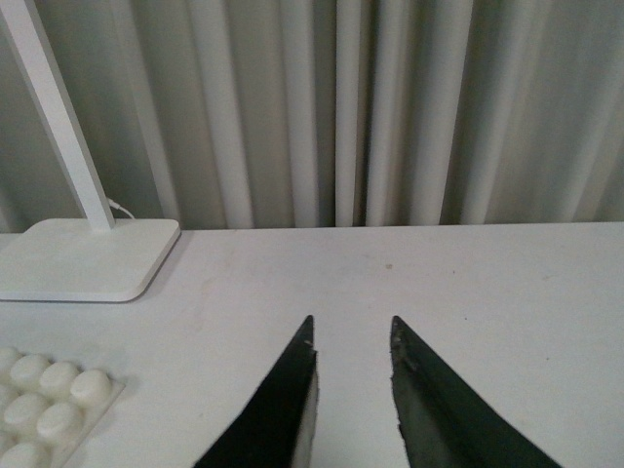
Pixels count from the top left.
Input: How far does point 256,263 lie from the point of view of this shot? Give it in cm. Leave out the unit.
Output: 50.9
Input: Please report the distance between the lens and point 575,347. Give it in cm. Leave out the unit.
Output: 37.4
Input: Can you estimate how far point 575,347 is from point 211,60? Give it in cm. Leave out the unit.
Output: 52.3
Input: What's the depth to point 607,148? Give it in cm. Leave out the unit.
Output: 53.1
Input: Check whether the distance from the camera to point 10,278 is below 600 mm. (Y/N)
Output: Y.
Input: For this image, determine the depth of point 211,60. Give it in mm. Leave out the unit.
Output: 493
